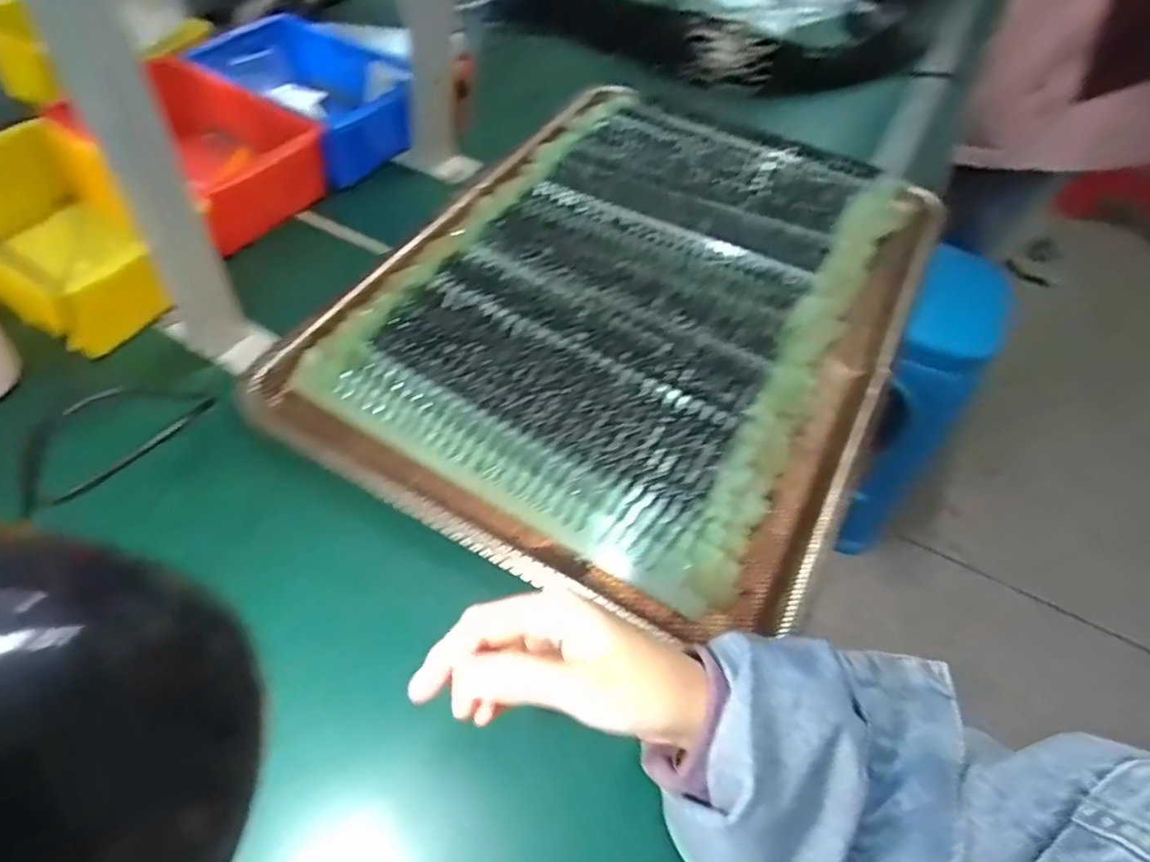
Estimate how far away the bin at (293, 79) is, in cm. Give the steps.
Edges: (253, 22), (398, 156)
Physical span ≈ 19.4 cm
Apparent span = sqrt((398 - 253)^2 + (156 - 22)^2) = 197 px
Focal length ≈ 650 px
Distance from the camera = focal length * physical span / apparent span = 650 * 19.4 / 197 = 64.0 cm
